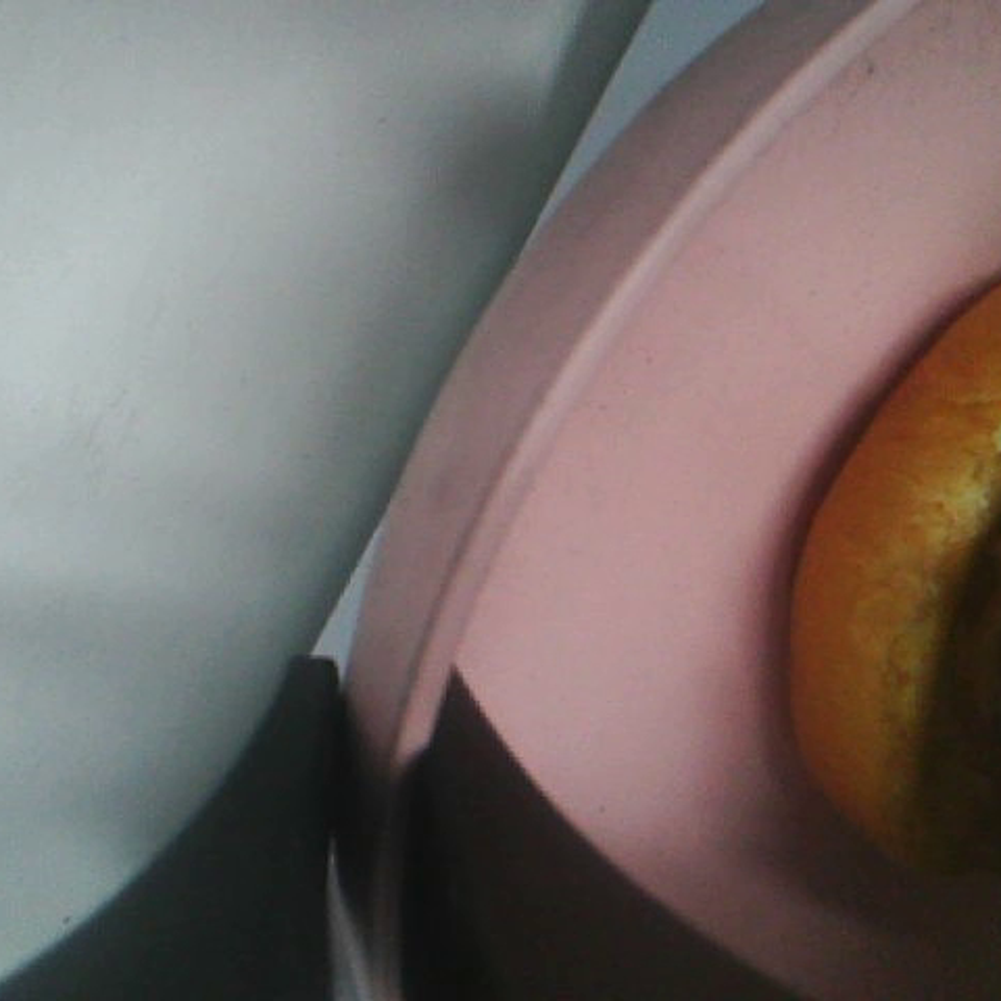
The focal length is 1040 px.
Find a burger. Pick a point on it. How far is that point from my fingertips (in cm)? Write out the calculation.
Where the fingertips would meet: at (358, 733), depth: about 12.0 cm
Burger: at (912, 603), depth: about 12.7 cm
Ahead = object depth - fingertip depth = 12.7 - 12.0 = 0.7 cm
Right of the fingertips: about 6.7 cm
Down from the fingertips: about -1.4 cm
Straight-line distance = sqrt(ahead^2 + right^2 + down^2) = sqrt(0.7^2 + 6.7^2 + (-1.4)^2) = 6.9 cm
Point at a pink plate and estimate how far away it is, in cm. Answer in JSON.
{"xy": [628, 480], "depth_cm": 11.9}
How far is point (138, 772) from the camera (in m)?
0.212
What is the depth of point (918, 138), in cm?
11.3
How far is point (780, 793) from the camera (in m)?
0.147
